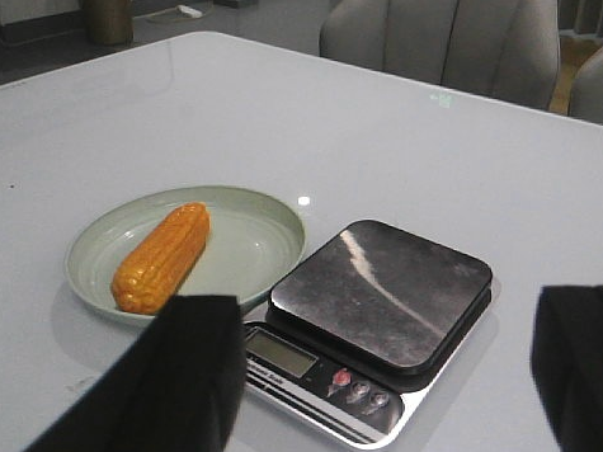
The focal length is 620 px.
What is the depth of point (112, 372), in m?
0.09
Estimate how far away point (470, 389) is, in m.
0.44
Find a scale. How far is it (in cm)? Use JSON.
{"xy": [354, 335], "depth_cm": 43.0}
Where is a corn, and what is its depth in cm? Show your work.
Location: (154, 269)
Edge pixels: (144, 239), (185, 277)
Span in pixels = √((185 - 144)² + (277 - 239)²) = 56 px
True span ≈ 4.5 cm
Depth = focal length · true span / span in pixels = 620 · 4.5 / 56 = 49.8 cm
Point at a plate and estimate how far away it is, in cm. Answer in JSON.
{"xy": [255, 244], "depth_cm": 57.5}
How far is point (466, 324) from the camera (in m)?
0.46
